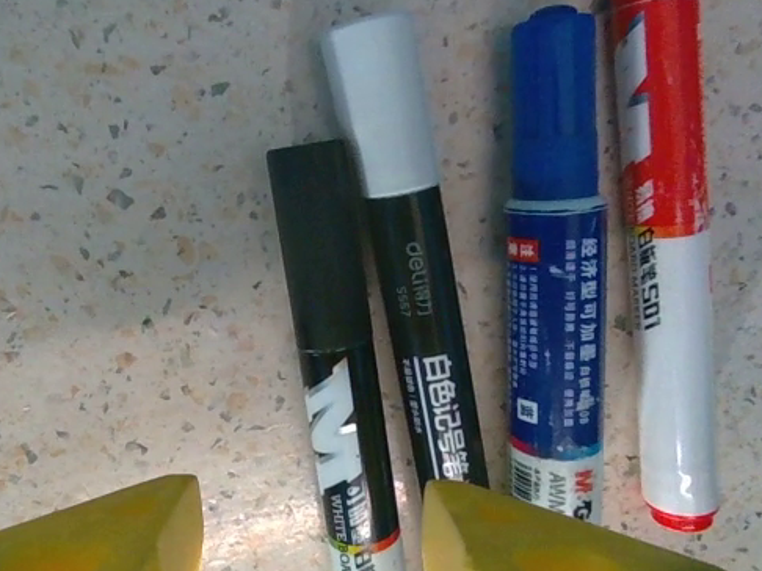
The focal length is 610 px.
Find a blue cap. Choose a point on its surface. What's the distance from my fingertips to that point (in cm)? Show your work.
Where the fingertips would meet: at (310, 510), depth ≈ 9.3 cm
Blue cap: at (555, 145), depth ≈ 11.2 cm
Ahead = object depth − fingertip depth = 11.2 − 9.3 = 1.9 cm
Right of the fingertips ≈ 4.5 cm
Down from the fingertips ≈ -6.0 cm
Distance = √(ahead² + right² + down²) = √(1.9² + 4.5² + (-6.0)²) = 7.7 cm
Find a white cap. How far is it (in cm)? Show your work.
Location: (370, 55)
Edge pixels: (364, 18), (396, 195)
Span in the image = √((396 − 364)² + (195 − 18)²) = 180 px
Actual span ≈ 3.0 cm
Distance from the camera = focal length × actual span / span in the image = 610 × 3.0 / 180 = 10.2 cm
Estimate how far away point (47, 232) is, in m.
0.117
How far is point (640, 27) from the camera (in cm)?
11.2
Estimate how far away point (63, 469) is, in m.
0.127
